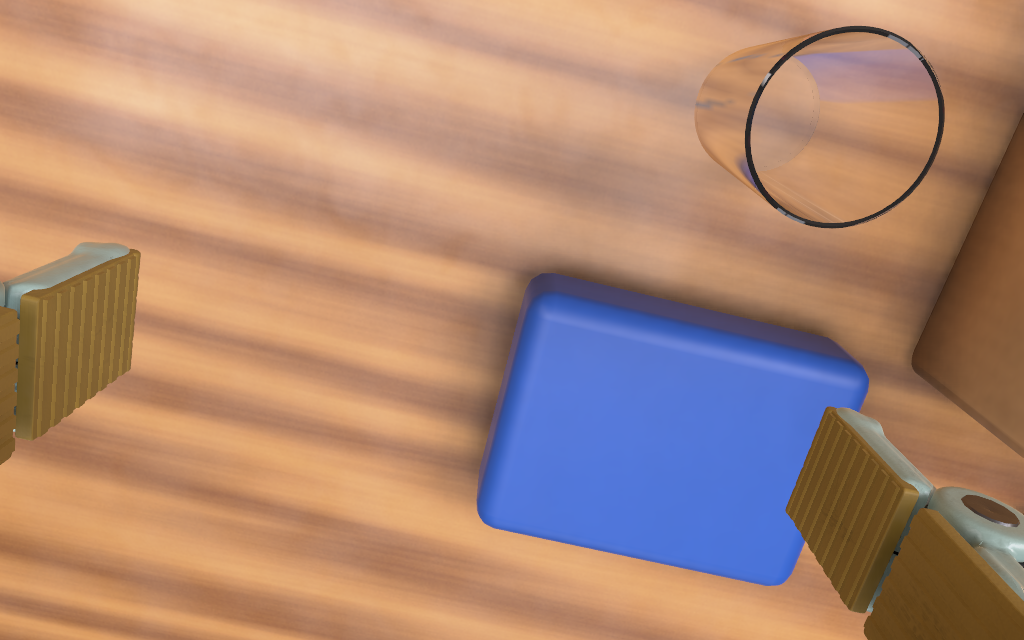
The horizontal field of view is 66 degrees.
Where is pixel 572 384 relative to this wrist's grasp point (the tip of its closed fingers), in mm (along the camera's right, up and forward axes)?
(37, -13, 166)

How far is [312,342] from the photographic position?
1.387 ft

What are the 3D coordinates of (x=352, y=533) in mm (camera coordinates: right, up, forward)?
(-93, -125, 460)

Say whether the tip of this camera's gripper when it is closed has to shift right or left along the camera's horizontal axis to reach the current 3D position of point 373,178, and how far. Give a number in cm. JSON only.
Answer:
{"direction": "left", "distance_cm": 6.1}

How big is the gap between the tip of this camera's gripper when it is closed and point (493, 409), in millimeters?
232

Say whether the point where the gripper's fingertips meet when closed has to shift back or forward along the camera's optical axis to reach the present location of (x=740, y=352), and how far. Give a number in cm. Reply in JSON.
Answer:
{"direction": "forward", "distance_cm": 16.2}

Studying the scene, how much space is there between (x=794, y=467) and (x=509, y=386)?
0.473 ft

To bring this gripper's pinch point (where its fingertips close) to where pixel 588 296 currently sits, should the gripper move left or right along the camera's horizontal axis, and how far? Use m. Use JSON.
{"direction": "right", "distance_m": 0.044}

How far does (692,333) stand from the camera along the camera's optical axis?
366 mm

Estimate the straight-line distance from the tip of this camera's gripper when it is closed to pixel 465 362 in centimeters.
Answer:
22.2

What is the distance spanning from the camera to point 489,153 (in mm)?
391

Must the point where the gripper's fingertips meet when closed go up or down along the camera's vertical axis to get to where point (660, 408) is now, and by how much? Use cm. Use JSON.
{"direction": "down", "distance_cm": 2.5}

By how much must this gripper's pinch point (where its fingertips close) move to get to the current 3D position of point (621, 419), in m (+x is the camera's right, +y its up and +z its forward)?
(0.060, -0.030, 0.171)

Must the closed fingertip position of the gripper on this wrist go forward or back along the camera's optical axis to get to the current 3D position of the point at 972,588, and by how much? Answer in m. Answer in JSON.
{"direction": "back", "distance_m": 0.065}

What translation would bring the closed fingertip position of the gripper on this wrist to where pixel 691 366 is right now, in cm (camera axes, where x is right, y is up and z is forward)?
(9.2, -0.5, 16.2)

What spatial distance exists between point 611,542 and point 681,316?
0.393 ft

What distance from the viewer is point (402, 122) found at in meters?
0.39

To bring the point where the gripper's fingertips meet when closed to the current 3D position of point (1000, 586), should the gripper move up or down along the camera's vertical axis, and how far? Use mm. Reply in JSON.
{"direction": "down", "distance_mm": 29}

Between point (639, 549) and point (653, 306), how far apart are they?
0.12 m

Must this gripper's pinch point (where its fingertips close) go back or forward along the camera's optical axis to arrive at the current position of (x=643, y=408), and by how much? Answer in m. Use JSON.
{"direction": "forward", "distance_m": 0.169}
